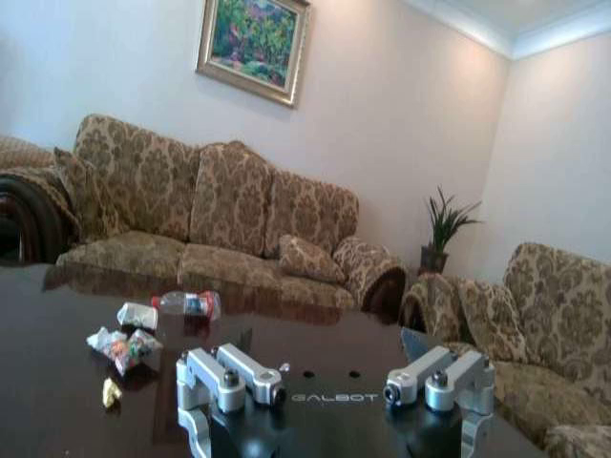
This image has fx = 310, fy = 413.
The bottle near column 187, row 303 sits 1.07 m from the camera.
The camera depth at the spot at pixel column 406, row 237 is 3.25 m.
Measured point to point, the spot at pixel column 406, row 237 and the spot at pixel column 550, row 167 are 1.37 m apart.
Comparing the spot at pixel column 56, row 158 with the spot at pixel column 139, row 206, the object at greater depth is the spot at pixel column 139, row 206.
